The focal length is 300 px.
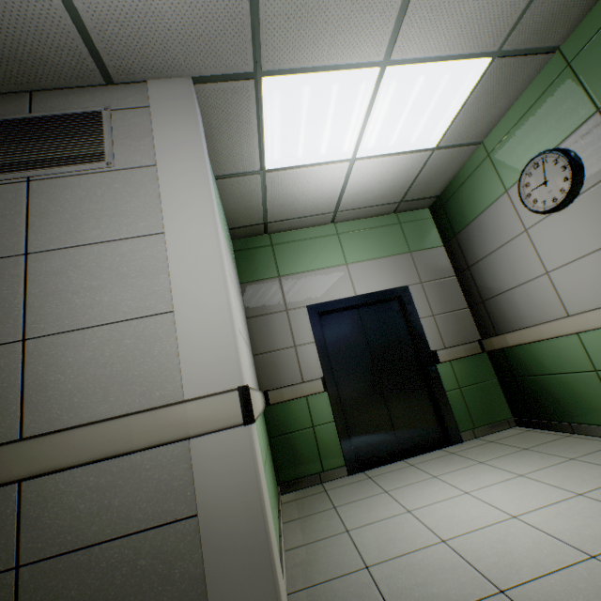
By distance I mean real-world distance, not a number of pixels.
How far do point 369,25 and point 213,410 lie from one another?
2647 mm

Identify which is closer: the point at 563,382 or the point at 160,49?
the point at 160,49

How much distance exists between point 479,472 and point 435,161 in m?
3.39

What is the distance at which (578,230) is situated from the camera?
270 centimetres

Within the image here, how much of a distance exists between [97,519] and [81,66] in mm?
2560

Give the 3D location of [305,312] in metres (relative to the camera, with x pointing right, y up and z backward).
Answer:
(0.07, -0.16, -4.09)

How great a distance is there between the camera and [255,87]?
2301 mm

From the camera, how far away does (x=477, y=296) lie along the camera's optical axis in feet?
13.4

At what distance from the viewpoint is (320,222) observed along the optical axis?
4402mm

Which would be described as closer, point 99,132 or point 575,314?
point 99,132

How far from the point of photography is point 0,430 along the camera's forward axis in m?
1.39

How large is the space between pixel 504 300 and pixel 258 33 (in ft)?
12.0

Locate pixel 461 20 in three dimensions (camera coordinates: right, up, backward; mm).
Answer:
(1160, 2019, -2164)

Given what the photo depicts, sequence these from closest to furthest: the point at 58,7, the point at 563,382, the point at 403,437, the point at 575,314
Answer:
1. the point at 58,7
2. the point at 575,314
3. the point at 563,382
4. the point at 403,437

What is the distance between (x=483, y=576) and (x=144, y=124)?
3.22 m

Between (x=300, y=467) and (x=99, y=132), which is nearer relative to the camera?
(x=99, y=132)

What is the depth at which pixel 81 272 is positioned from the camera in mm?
1648

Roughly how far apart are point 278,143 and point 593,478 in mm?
3661

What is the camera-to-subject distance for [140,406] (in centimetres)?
147

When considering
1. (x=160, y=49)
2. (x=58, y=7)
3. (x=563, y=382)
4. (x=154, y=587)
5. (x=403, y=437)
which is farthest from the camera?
(x=403, y=437)

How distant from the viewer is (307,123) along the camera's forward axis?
2705 mm

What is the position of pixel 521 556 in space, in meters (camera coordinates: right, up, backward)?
(1.15, -1.33, -1.56)

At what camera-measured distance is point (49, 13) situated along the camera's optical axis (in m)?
1.64
